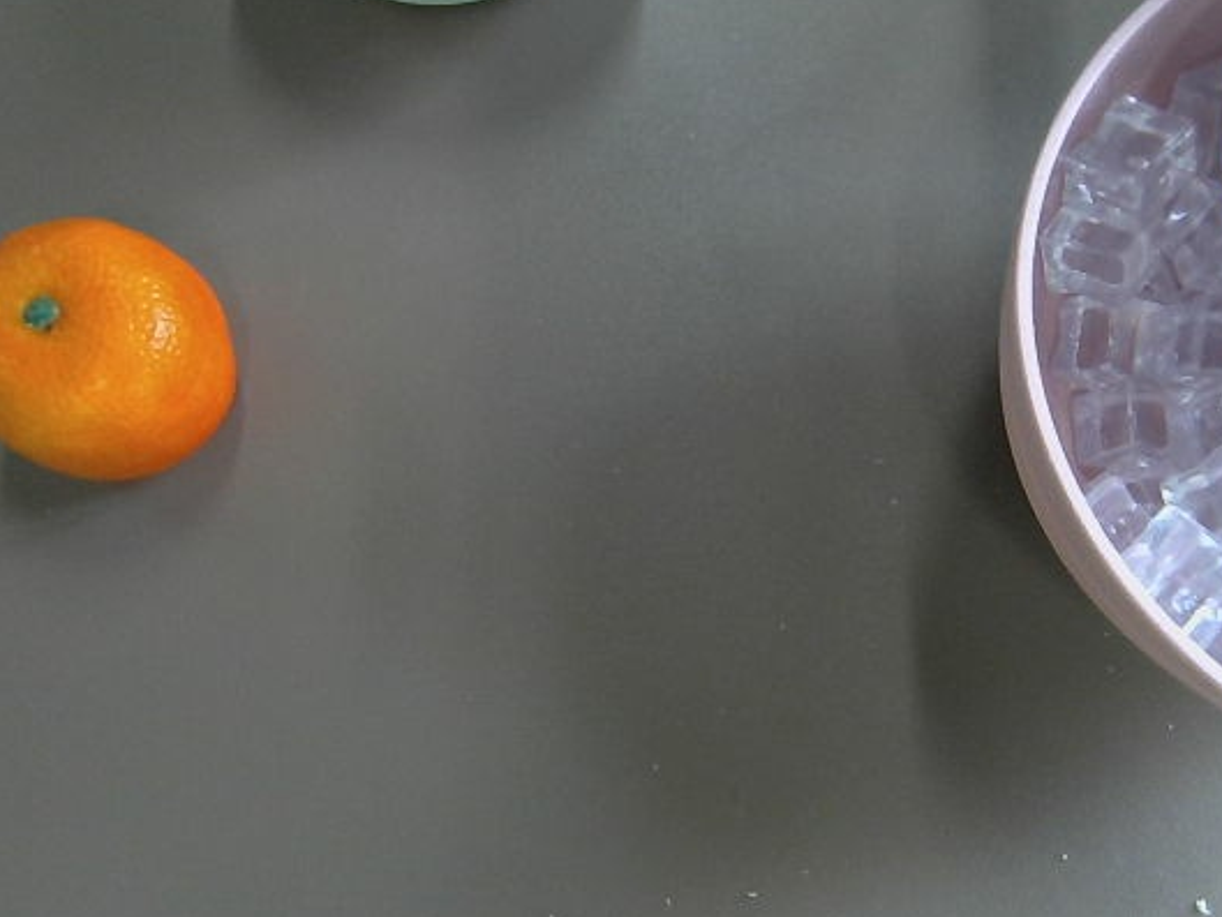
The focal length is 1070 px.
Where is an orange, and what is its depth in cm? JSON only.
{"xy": [86, 347], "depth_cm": 27.8}
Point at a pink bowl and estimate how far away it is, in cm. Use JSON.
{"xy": [1206, 12], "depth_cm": 23.7}
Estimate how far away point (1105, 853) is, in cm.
29.4
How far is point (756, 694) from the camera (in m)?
0.306
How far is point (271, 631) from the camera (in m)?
0.316
